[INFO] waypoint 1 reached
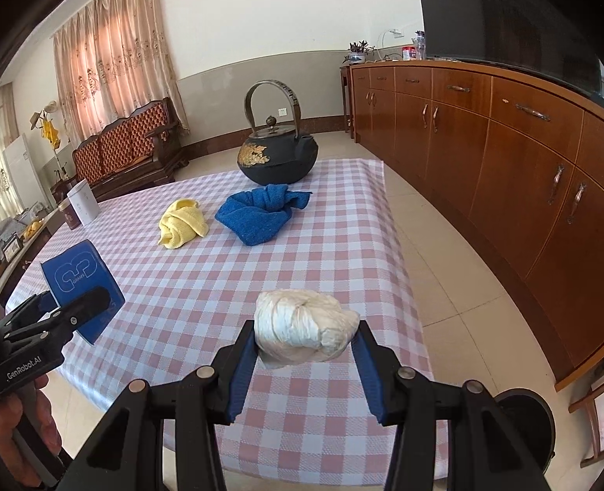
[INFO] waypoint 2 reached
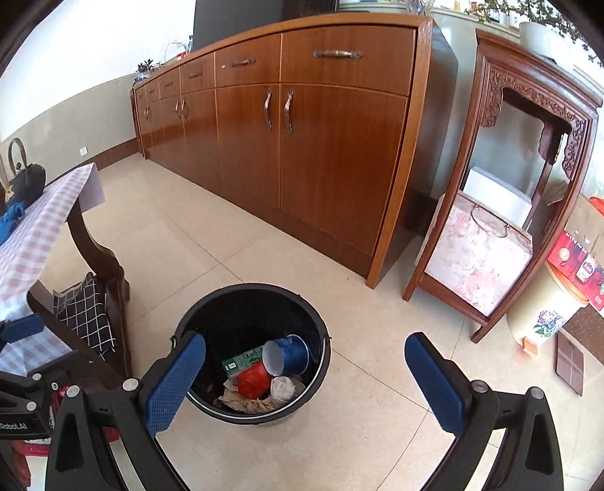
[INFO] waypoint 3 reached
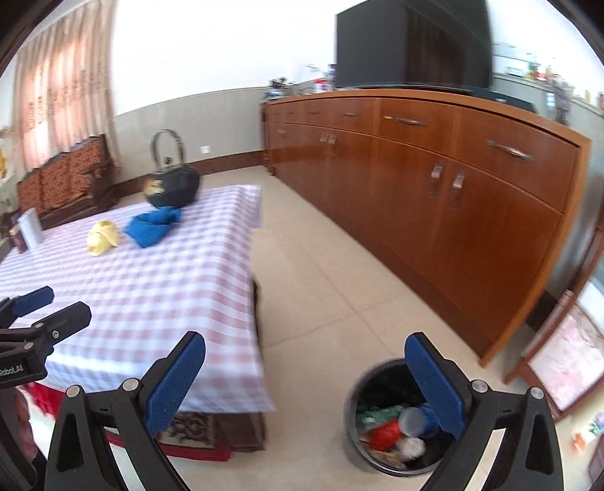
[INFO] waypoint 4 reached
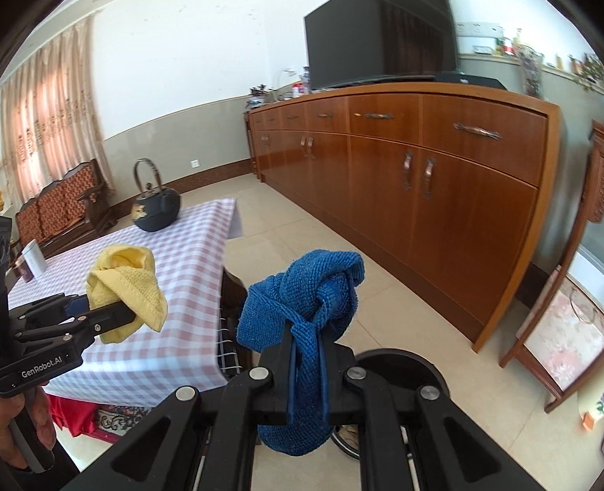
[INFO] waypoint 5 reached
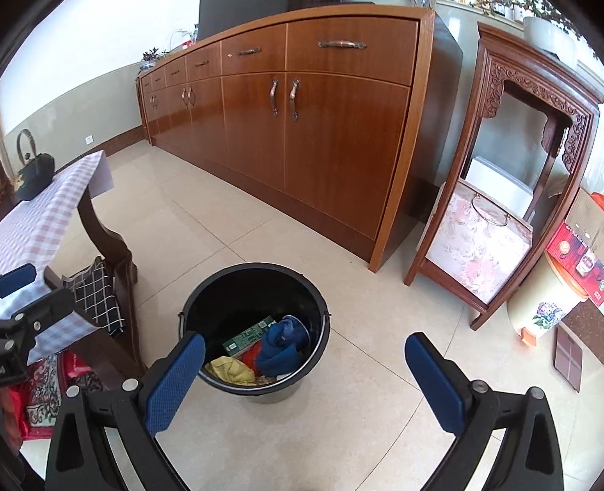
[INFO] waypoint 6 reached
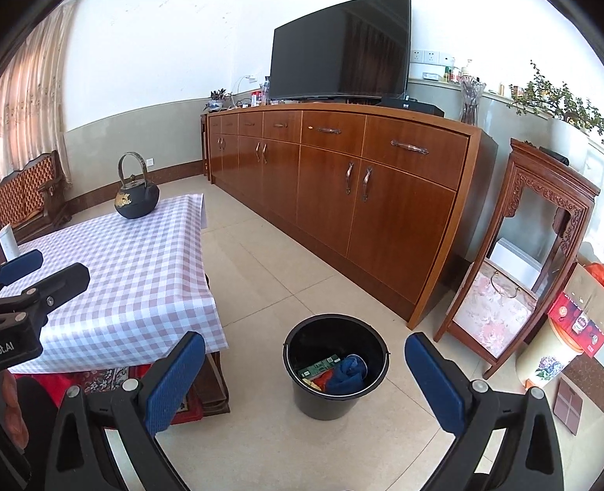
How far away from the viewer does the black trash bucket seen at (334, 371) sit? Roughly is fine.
Around 545 mm

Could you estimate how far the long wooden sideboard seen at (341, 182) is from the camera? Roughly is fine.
Around 970 mm

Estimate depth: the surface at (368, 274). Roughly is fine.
Around 994 mm

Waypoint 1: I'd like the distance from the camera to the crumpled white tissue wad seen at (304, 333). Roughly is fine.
Around 95 mm

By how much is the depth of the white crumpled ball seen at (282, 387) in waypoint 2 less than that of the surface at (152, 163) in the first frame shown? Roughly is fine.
1368 mm

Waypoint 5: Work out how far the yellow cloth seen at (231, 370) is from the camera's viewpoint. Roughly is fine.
Around 380 mm

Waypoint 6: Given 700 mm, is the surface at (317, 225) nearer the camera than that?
Nope

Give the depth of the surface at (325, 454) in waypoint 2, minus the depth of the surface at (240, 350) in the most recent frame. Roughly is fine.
-389 mm

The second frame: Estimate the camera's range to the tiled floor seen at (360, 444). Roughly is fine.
Around 374 mm

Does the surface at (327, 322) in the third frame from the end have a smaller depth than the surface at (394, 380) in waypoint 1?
Nope

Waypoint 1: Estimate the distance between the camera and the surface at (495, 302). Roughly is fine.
Around 643 mm

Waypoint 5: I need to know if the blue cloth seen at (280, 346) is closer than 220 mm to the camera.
Nope

